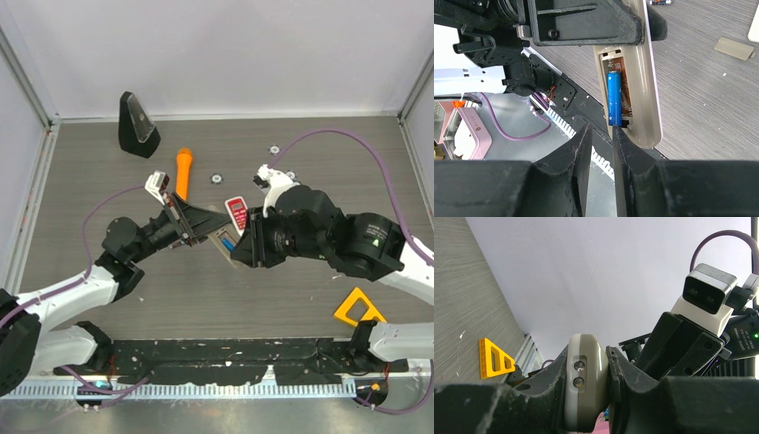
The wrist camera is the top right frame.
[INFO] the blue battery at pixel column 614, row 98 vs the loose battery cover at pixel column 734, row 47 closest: The blue battery.
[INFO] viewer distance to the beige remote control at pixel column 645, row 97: 14 centimeters.
